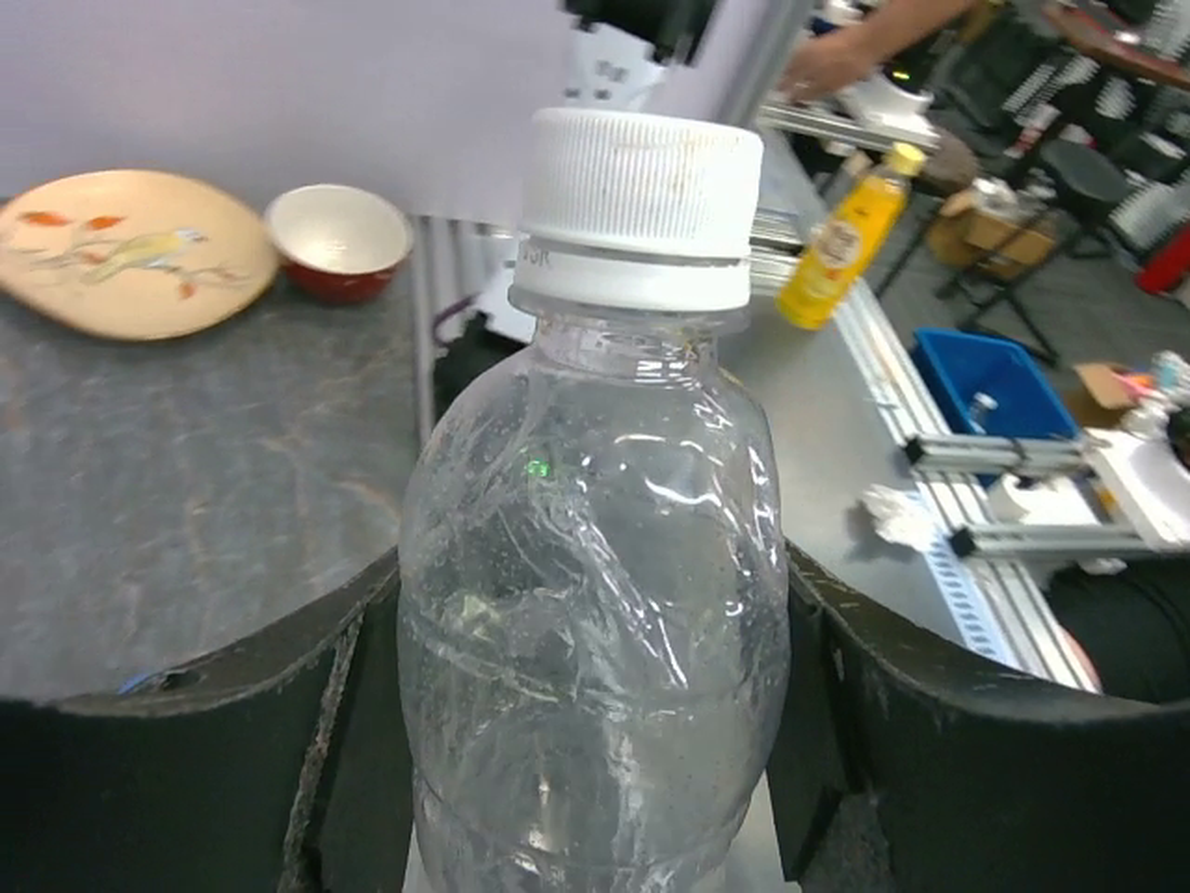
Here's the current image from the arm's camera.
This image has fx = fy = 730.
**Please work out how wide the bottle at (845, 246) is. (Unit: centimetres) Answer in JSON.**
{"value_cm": 6.0}

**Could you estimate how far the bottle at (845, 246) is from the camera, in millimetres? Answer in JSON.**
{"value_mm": 777}

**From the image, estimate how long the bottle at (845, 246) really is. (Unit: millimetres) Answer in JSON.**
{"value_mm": 219}

